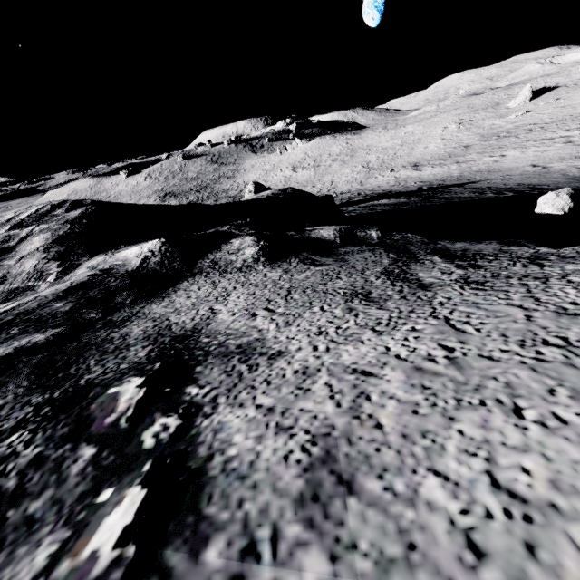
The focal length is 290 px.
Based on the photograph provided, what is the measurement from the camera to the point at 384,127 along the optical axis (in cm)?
6775

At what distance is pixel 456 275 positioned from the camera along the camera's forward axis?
183cm

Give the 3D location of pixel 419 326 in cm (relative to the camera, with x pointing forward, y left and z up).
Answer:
(134, -60, -17)

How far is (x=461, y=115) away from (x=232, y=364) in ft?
214

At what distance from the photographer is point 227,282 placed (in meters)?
2.52

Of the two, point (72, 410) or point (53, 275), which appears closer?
point (72, 410)

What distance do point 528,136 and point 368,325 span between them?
140 feet

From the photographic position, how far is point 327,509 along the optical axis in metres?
0.69

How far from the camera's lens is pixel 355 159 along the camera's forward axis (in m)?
53.8

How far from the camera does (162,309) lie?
219 cm

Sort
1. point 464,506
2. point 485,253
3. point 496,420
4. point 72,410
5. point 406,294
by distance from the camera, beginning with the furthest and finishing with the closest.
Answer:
1. point 485,253
2. point 406,294
3. point 72,410
4. point 496,420
5. point 464,506

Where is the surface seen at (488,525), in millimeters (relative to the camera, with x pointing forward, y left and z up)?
(592, -404, -480)

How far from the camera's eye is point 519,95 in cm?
4456

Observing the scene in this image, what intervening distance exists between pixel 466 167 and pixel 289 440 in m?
35.7

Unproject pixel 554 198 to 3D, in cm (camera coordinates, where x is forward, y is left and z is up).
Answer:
(617, -562, 196)

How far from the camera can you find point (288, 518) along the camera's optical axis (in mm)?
683

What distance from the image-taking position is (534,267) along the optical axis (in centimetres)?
170

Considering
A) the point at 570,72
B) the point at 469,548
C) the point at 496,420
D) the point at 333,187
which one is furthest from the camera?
the point at 570,72

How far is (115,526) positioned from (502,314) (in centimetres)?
158

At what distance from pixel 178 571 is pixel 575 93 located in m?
59.9

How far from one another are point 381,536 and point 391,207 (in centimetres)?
1437

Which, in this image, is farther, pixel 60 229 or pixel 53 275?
pixel 60 229

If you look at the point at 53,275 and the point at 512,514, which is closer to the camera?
the point at 512,514
